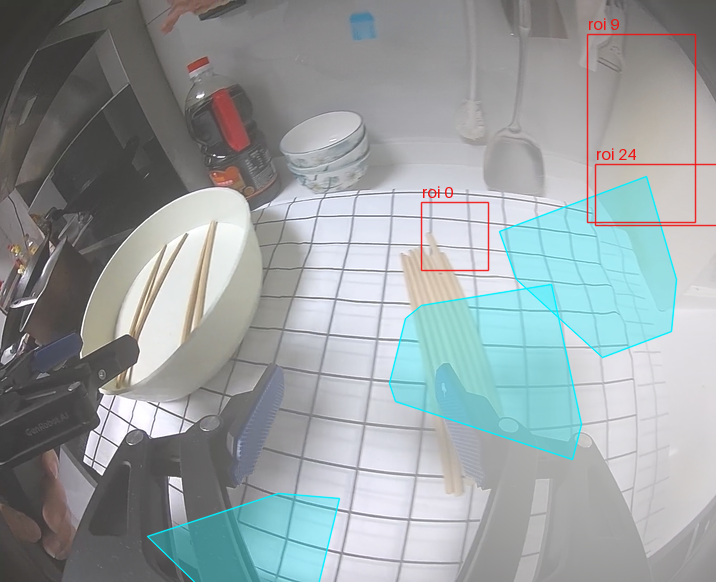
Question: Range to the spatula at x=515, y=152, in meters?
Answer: 0.274 metres

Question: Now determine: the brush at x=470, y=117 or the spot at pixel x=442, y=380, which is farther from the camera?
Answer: the brush at x=470, y=117

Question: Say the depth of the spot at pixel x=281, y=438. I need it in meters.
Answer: 0.213 metres

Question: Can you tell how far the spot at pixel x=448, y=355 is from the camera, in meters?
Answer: 0.229 metres

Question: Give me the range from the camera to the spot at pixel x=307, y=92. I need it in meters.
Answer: 0.316 metres

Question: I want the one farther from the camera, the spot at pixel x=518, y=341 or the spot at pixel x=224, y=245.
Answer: the spot at pixel x=224, y=245

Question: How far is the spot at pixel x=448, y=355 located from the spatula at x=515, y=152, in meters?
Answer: 0.274 metres

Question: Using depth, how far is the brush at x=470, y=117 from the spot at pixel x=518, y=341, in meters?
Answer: 0.314 metres

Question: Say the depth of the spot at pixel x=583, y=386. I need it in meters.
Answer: 0.188 metres

